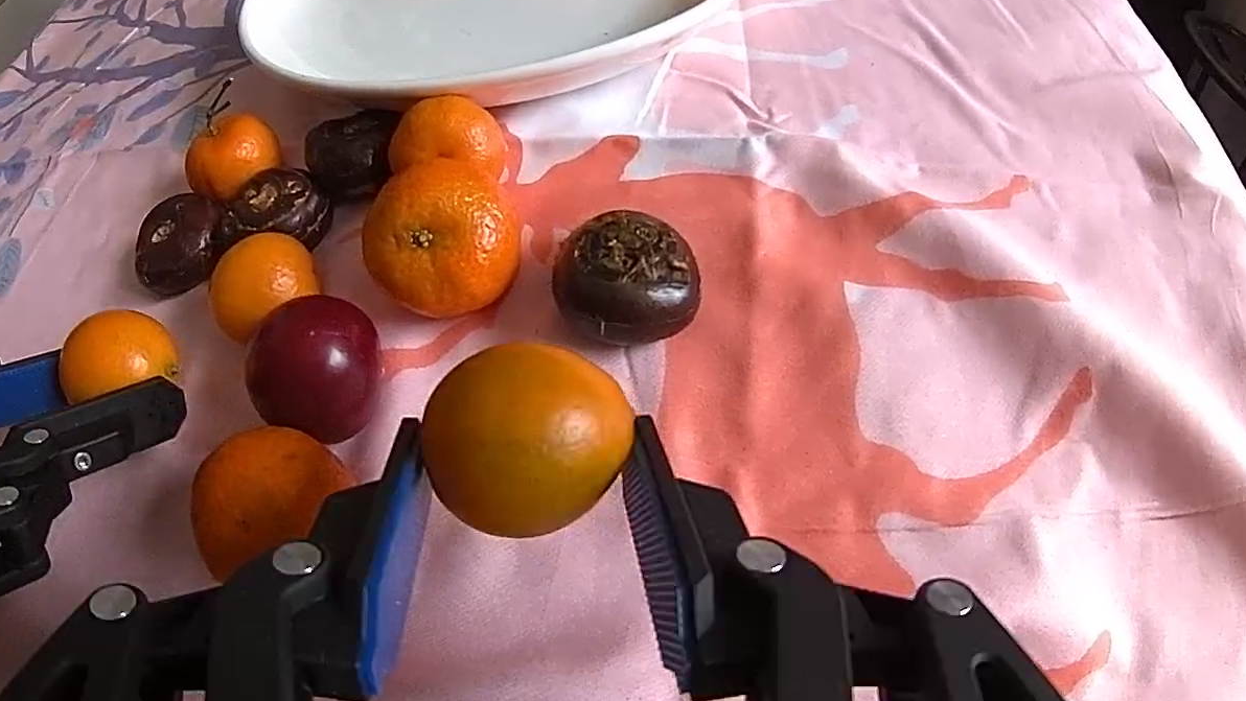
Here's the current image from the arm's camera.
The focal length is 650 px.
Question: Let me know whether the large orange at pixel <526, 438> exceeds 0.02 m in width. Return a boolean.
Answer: True

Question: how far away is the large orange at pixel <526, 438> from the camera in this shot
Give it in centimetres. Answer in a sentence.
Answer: The large orange at pixel <526, 438> sits 10.2 cm from the camera.

